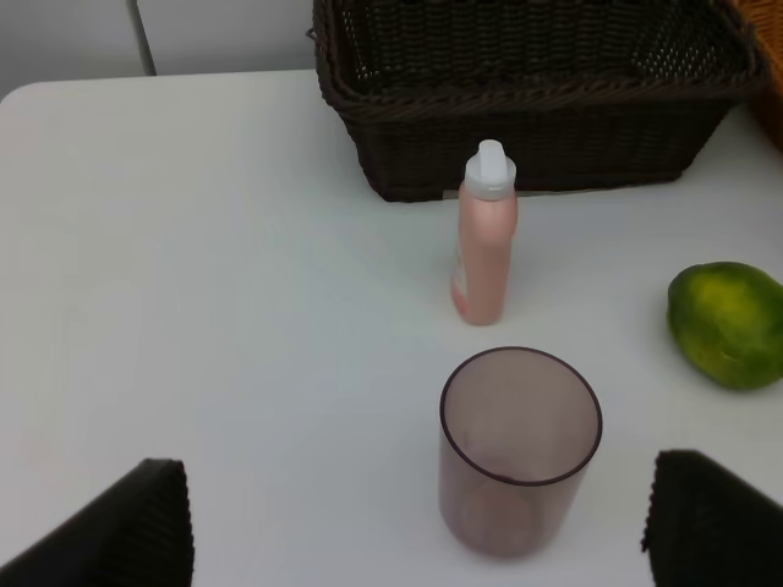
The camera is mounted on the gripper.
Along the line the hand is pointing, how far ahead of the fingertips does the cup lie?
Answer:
21.4 centimeters.
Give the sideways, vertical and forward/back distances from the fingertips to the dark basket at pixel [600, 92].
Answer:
12.5 centimeters right, then 1.1 centimeters up, then 37.6 centimeters forward.
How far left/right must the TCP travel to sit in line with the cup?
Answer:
5.9 centimeters right.
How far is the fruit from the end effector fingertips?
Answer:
33.8 centimeters.
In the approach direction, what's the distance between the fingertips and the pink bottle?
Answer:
29.4 centimeters.
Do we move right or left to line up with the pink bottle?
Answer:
Right.
